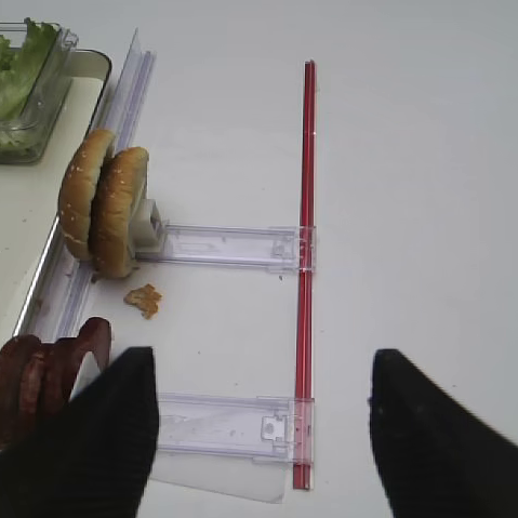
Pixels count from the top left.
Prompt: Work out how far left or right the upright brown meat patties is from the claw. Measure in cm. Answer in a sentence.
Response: The TCP must translate sideways to align with the upright brown meat patties, by 12 centimetres to the left.

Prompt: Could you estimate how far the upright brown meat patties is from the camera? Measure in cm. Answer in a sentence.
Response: Relative to the camera, the upright brown meat patties sits at a depth of 29 centimetres.

